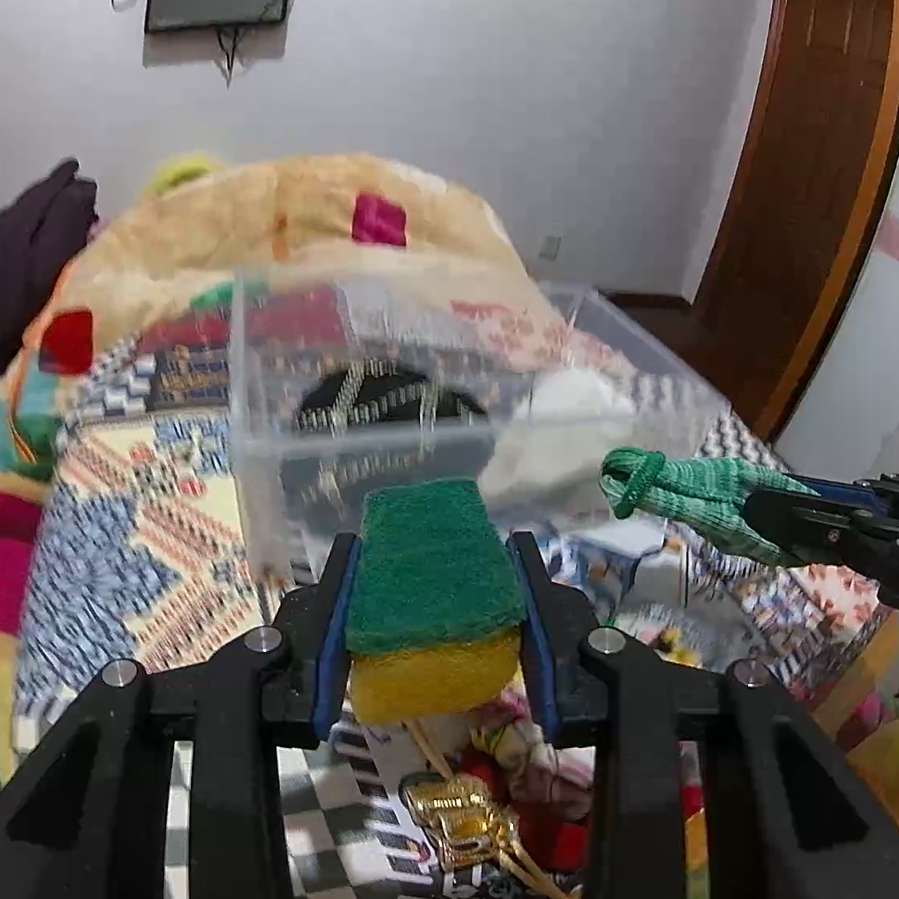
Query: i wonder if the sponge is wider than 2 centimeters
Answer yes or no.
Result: yes
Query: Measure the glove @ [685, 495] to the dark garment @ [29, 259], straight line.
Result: 81.4 centimeters
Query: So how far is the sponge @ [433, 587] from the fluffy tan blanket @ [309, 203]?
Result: 66.6 centimeters
